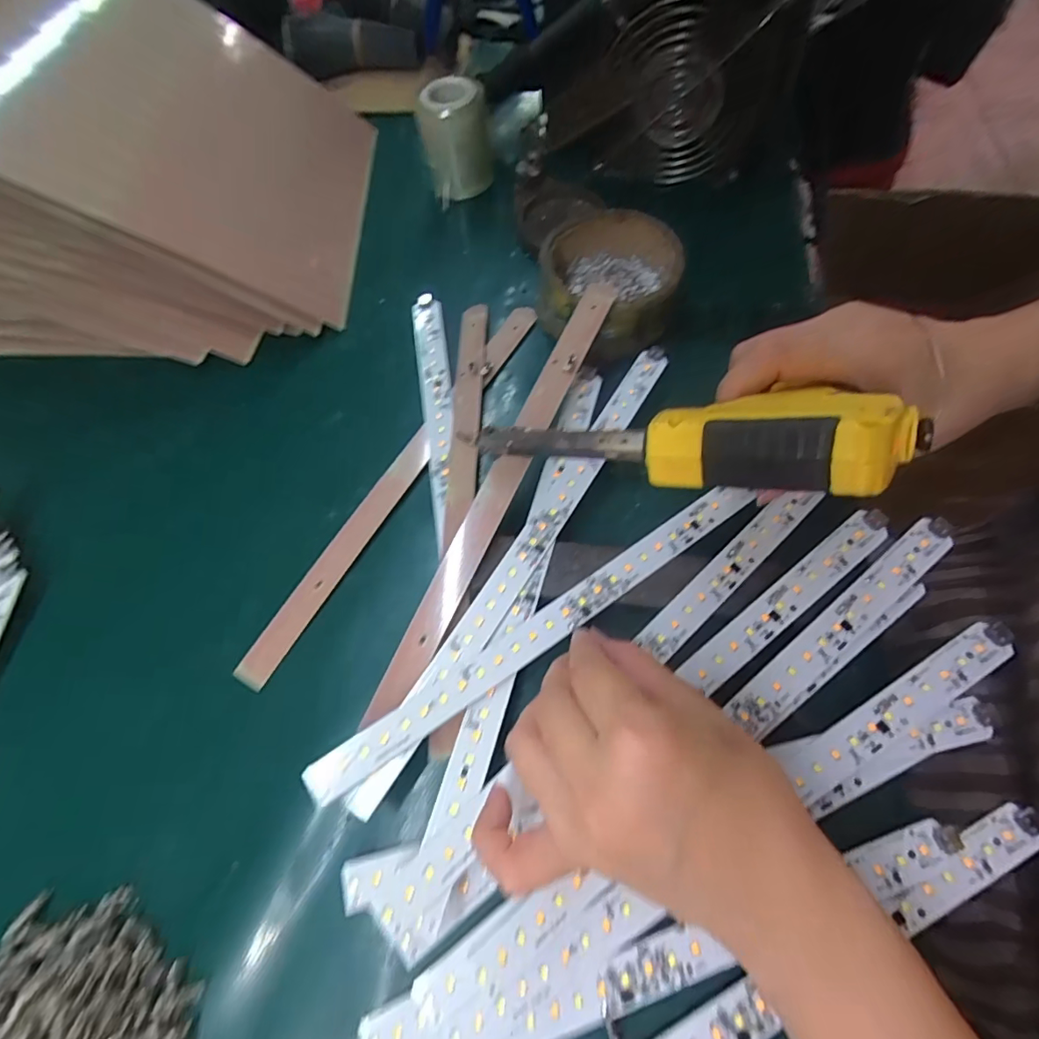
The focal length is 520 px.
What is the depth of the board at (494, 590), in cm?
26.9
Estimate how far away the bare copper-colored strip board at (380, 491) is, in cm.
31.3
